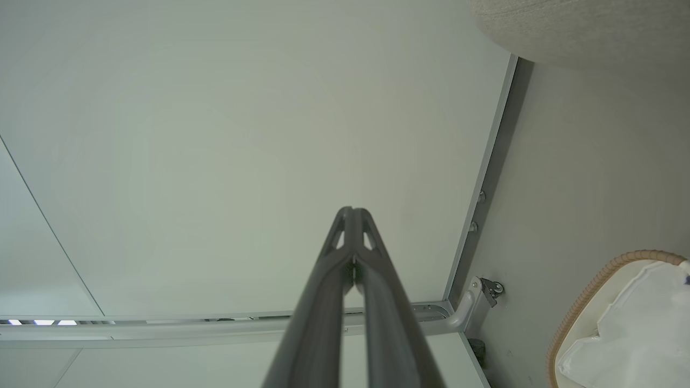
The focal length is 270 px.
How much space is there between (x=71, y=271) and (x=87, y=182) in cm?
31.7

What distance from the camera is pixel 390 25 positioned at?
20.90 inches

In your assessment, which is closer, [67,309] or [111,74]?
[111,74]

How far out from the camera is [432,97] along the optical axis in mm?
604

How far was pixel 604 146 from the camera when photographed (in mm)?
448

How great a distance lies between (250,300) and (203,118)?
57.6cm

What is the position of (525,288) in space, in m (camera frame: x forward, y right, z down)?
(0.640, 0.446, 0.234)

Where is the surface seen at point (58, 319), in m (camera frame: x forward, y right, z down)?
(0.787, -0.914, 0.400)

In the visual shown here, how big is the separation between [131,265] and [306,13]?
809mm

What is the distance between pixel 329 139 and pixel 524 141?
47.9cm

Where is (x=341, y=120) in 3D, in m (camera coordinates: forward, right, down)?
(0.613, -0.008, -0.169)

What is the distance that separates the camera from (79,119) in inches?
21.60

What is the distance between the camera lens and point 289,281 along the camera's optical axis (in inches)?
32.41

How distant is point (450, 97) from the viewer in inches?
23.86

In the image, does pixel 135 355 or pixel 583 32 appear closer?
pixel 583 32

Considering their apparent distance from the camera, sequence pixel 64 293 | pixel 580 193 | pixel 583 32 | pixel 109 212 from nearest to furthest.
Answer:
pixel 583 32 → pixel 580 193 → pixel 109 212 → pixel 64 293

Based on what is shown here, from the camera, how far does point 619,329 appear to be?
1.119ft

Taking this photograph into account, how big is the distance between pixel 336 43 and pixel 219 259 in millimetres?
642

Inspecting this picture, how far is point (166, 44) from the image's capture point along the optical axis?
50.9 cm

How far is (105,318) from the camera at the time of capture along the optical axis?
826 mm

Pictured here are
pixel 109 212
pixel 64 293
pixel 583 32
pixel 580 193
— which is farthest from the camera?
pixel 64 293

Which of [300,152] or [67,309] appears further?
[67,309]

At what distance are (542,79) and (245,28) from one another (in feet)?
2.125
